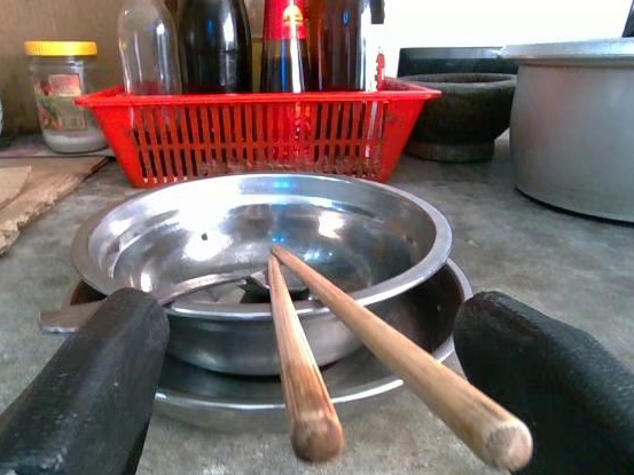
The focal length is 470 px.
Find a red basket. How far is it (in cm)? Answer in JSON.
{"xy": [165, 140], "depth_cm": 40.4}
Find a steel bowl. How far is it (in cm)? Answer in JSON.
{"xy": [369, 235], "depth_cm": 23.7}
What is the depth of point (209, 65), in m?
0.417
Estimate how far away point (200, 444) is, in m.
0.157
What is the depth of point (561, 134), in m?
0.341
